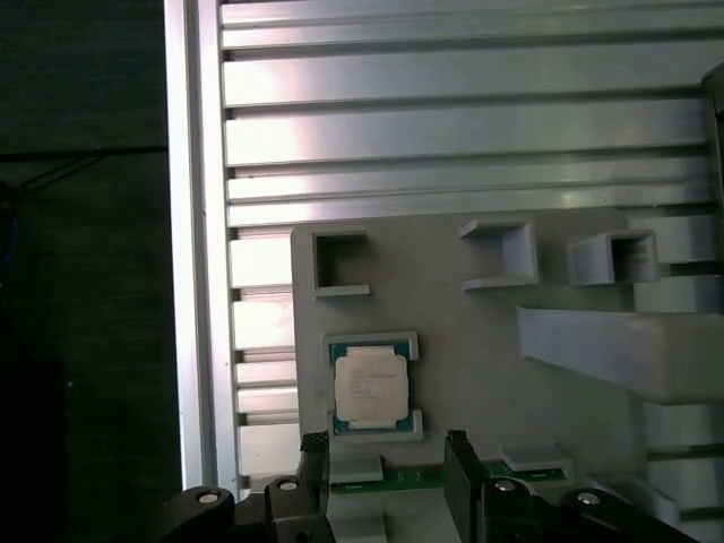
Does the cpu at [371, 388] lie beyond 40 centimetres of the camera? no
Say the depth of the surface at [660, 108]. About 29.8 centimetres.
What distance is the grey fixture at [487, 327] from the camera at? 28.5 centimetres or so.
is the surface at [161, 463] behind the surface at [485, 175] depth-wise yes
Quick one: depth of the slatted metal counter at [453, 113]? The slatted metal counter at [453, 113] sits about 29.7 centimetres away.
